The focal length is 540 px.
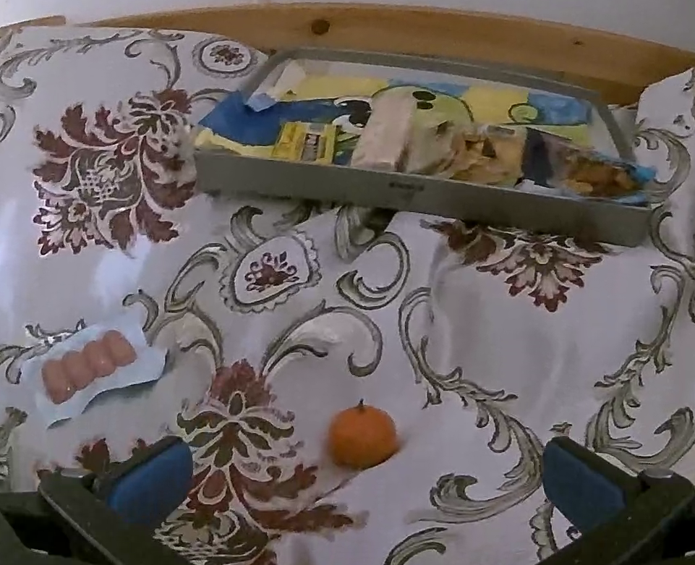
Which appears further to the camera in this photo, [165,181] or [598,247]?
[165,181]

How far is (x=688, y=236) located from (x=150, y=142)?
0.437 metres

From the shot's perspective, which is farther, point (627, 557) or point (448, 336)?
point (448, 336)

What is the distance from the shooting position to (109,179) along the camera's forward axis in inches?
16.03

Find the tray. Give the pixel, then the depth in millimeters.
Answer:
[419,193], 383 millimeters

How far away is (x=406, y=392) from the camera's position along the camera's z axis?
32.1 cm

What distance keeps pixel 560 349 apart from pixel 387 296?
0.113m

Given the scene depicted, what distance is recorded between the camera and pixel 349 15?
551mm

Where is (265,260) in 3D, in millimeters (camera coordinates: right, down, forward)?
(-57, -16, 374)

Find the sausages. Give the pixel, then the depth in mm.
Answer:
[90, 368], 309 mm

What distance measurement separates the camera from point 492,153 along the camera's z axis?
44.8 centimetres

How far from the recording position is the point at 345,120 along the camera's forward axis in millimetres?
510

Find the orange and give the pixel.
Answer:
[363,435]

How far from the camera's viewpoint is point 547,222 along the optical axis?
0.373 m

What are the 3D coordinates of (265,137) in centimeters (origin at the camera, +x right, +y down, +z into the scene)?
(-7.5, -13.3, 48.1)

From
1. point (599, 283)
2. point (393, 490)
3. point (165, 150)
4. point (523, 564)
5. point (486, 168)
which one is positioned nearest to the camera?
point (523, 564)

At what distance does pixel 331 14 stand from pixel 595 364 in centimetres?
46.0

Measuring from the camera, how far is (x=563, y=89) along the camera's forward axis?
1.767ft

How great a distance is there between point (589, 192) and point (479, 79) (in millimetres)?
248

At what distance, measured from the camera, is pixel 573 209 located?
1.194 ft
